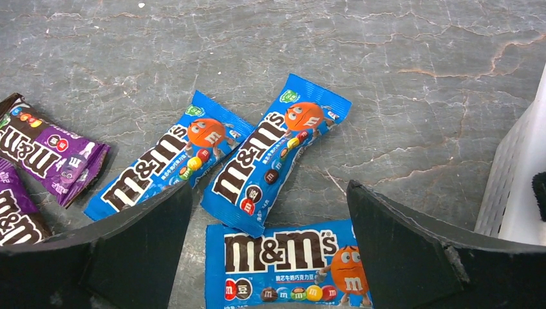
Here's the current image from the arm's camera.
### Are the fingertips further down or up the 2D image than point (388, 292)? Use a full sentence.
The fingertips are further up in the 2D image.

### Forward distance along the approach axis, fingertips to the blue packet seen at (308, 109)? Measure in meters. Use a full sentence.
For the fingertips to be even with the blue packet seen at (308, 109), the arm must advance 0.092 m.

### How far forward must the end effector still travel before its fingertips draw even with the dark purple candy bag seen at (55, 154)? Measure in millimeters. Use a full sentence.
Along the gripper's pointing direction, the dark purple candy bag seen at (55, 154) lies ahead of the fingertips by 70 mm.

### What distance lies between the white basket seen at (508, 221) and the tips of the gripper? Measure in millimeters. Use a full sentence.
The distance separating the white basket seen at (508, 221) from the fingertips is 105 mm.

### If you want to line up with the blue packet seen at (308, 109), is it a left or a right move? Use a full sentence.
The side of the gripper that the blue packet seen at (308, 109) is on is the right.

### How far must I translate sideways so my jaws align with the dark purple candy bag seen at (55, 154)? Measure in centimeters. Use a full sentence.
The lateral shift required before the jaws line up with the dark purple candy bag seen at (55, 154) is 18.6 cm left.

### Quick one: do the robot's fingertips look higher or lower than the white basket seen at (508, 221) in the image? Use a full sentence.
In the image, the robot's fingertips appear higher than the white basket seen at (508, 221).

